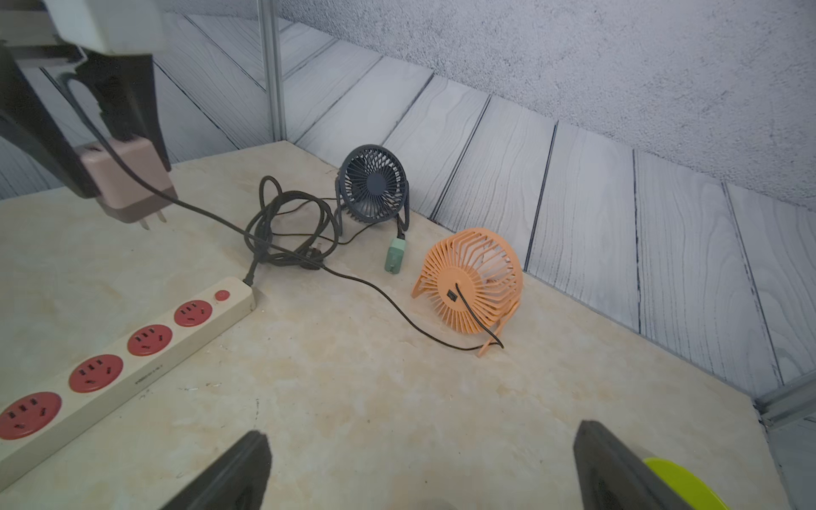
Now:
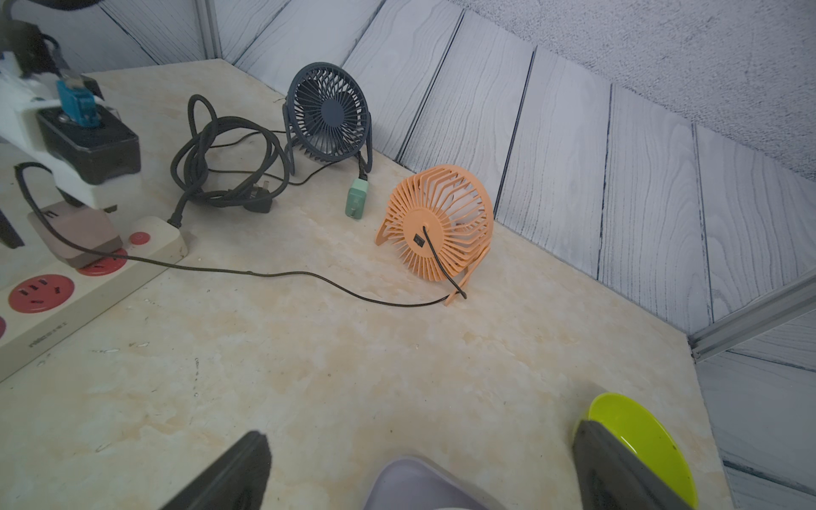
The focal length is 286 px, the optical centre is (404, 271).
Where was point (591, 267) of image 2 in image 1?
[632, 320]
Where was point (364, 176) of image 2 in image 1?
[401, 235]
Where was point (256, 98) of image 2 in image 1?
[312, 171]
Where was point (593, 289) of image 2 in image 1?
[635, 344]
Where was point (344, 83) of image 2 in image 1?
[387, 158]
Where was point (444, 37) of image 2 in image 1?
[472, 116]
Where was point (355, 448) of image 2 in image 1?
[392, 496]
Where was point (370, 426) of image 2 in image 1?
[406, 475]
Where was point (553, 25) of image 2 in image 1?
[571, 103]
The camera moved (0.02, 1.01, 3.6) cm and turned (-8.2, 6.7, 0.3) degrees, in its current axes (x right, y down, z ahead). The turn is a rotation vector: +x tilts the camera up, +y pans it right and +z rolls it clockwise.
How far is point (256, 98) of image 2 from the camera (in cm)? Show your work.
In image 1: (312, 171)
Lens distortion: small, but non-square pixels can throw off triangulation
Depth by eye ≈ 56.3 cm
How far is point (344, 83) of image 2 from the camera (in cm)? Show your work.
In image 1: (387, 158)
Lens distortion: small, but non-square pixels can throw off triangulation
Depth by eye ≈ 44.6 cm
